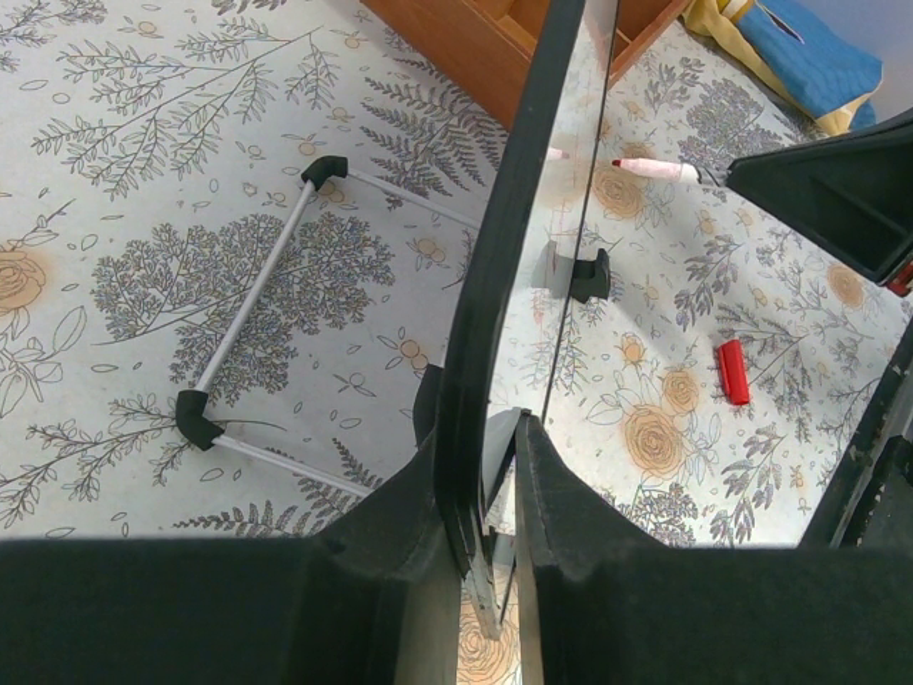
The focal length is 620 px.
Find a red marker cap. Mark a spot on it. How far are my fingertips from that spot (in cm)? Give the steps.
Where the fingertips would meet: pixel (490, 426), depth ≈ 14.9 cm
Red marker cap: pixel (733, 371), depth ≈ 37.9 cm
Forward = object depth − fingertip depth = 37.9 − 14.9 = 23.0 cm
Right of the fingertips ≈ 14.7 cm
Down from the fingertips ≈ -0.5 cm
Distance = √(forward² + right² + down²) = √(23.0² + 14.7² + (-0.5)²) = 27.3 cm
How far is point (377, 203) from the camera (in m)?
0.322
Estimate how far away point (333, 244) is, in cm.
30.1
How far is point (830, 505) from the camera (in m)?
0.387
